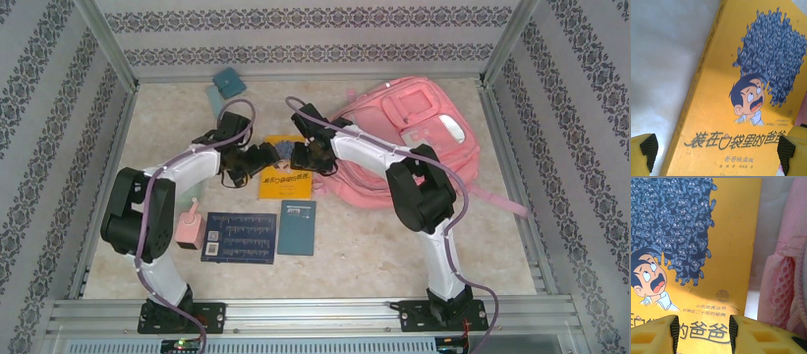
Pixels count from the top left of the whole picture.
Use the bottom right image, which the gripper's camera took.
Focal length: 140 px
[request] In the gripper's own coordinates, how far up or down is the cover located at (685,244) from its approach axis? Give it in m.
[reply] 0.040 up
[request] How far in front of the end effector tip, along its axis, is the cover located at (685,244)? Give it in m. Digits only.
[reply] 0.039
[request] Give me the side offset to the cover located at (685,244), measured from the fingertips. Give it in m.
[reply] 0.014 to the left
